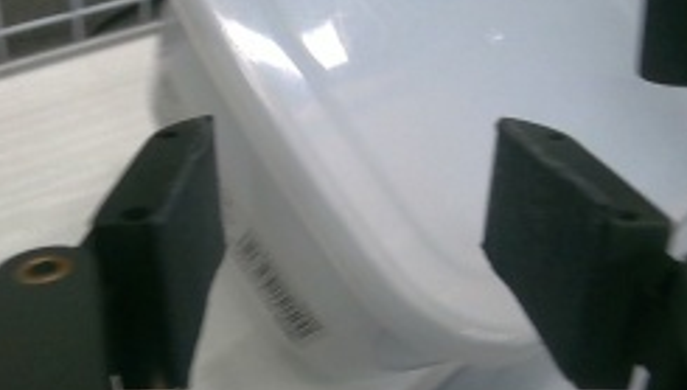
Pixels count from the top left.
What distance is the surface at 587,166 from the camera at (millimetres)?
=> It's roughly 92 mm from the lens.
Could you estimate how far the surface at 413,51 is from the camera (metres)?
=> The camera is 0.249 m from the surface at 413,51.
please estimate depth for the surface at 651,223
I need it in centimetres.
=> Looks like 7.9 cm.
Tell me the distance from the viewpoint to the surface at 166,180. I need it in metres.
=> Its depth is about 0.092 m.
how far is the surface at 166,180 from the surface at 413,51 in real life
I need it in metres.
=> Around 0.176 m.
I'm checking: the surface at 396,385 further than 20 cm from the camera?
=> yep
